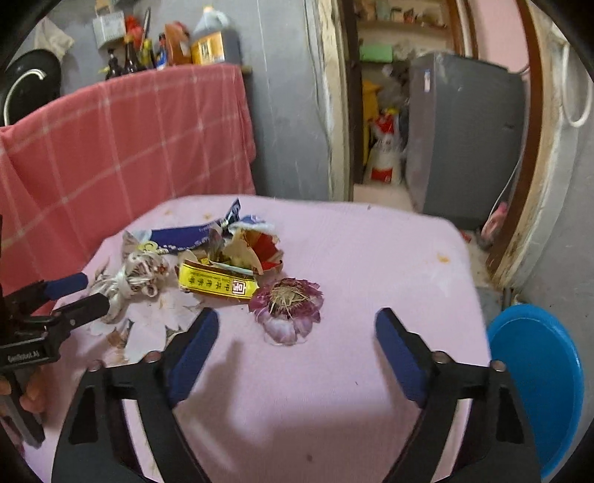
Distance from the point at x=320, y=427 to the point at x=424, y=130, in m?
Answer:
1.169
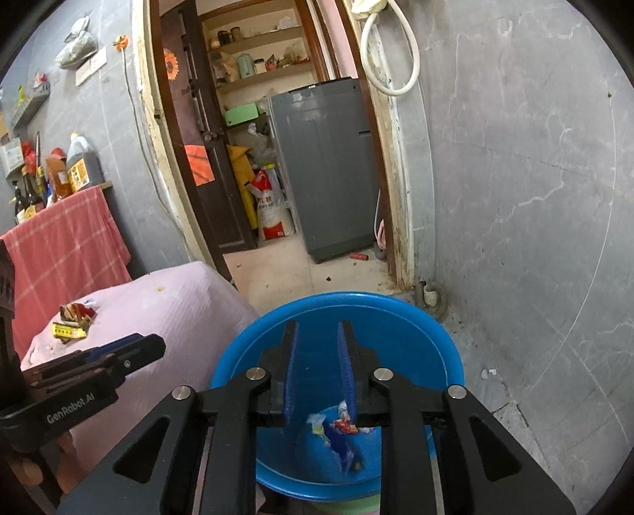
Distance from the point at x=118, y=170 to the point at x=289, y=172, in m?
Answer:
0.710
